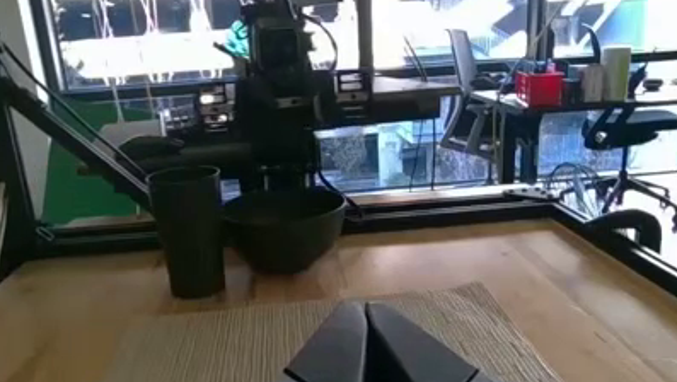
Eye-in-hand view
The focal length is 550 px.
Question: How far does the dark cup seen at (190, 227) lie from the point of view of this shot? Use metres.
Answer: 0.569 m.

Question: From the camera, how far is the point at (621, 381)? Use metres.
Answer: 0.409 m.

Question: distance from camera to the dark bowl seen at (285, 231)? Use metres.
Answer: 0.604 m.

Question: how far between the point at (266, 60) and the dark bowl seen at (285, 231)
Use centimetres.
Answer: 18.0 cm.

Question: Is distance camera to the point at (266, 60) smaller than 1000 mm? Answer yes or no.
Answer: Yes.

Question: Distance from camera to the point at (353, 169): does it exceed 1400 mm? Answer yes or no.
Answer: Yes.

